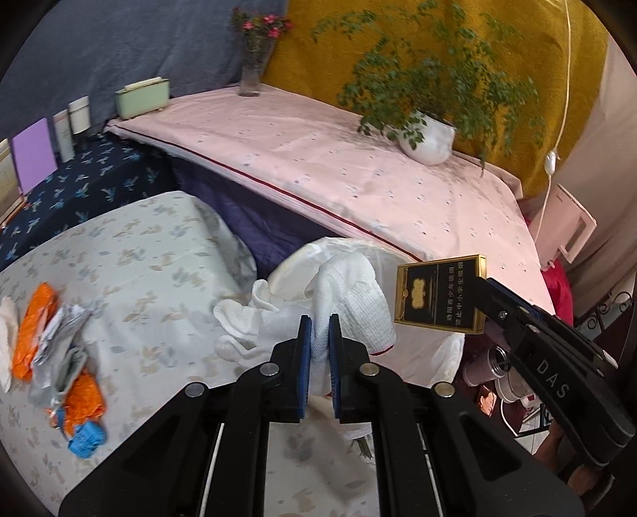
### Report the depth value at pixel (516, 255). Measure in cm.
41.4

### What's the depth to pixel (354, 121) in cm?
76.7

### checking depth order, pixel (446, 282) or pixel (286, 65) nearer the camera?
pixel (446, 282)

